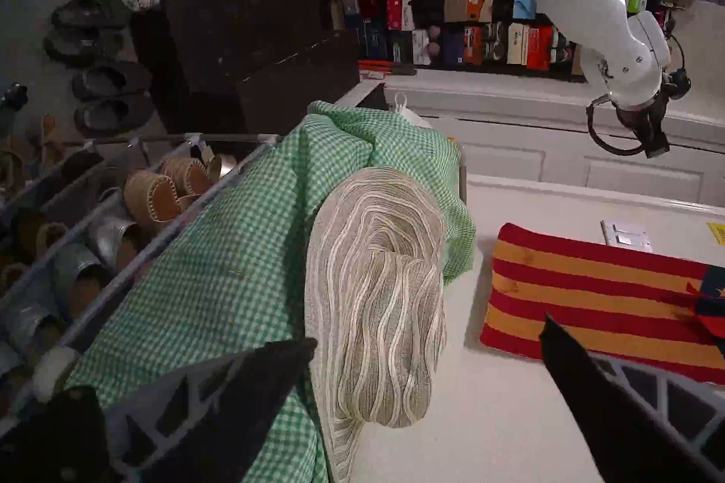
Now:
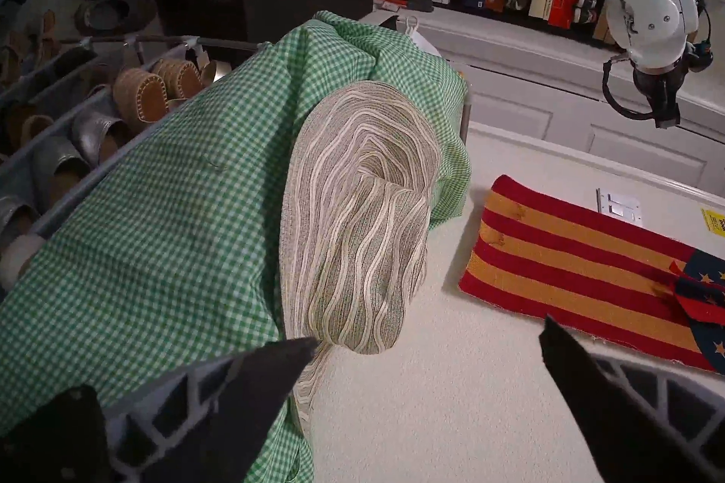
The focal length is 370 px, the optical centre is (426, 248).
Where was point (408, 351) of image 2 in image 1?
[437, 417]
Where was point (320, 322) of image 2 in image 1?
[350, 403]
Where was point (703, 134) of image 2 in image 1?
[696, 147]
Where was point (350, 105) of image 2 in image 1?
[354, 193]
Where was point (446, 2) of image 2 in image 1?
[427, 63]
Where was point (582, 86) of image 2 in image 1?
[568, 121]
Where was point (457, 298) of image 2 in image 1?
[479, 353]
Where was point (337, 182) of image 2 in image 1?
[352, 267]
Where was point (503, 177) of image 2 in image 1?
[508, 225]
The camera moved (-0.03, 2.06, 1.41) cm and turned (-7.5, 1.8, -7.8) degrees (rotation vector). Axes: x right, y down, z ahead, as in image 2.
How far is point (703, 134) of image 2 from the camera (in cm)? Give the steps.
In image 1: (696, 147)
Lens distortion: too large to triangulate
Depth by eye ≈ 158.4 cm
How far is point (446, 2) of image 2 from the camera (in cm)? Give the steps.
In image 1: (427, 63)
Lens distortion: too large to triangulate
Depth by eye ≈ 184.2 cm
